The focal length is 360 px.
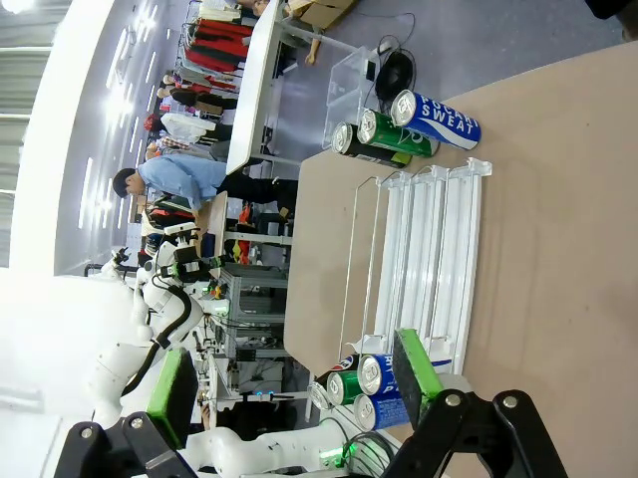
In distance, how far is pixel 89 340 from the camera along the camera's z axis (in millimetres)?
3535

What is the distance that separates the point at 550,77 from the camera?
0.422 m

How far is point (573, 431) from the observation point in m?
0.324

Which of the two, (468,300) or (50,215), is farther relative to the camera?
(50,215)

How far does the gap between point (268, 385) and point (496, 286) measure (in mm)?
3424

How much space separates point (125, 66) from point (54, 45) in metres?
1.156

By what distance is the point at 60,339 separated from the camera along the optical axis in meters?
3.396

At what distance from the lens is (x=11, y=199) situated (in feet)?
10.793

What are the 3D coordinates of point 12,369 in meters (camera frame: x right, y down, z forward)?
(-3.580, 1.435, 3.084)

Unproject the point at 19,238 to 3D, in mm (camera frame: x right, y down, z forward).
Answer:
(-3434, -132, 3274)

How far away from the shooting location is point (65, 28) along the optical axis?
3251mm

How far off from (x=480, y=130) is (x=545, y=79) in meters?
0.177

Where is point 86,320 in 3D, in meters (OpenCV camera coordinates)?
(-2.580, 0.804, 3.542)

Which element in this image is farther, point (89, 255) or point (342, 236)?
point (89, 255)

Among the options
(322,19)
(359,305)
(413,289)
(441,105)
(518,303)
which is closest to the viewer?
(518,303)

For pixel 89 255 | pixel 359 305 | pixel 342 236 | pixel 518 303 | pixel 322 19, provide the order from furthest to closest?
pixel 89 255, pixel 322 19, pixel 342 236, pixel 359 305, pixel 518 303

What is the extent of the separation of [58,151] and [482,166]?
442.9 cm

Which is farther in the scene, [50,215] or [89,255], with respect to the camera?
[89,255]

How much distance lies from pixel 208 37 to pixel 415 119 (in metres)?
4.514

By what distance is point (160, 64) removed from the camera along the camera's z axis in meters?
4.995

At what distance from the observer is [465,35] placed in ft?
5.664

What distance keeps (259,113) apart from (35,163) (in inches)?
126.49

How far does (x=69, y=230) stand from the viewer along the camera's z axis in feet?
12.220
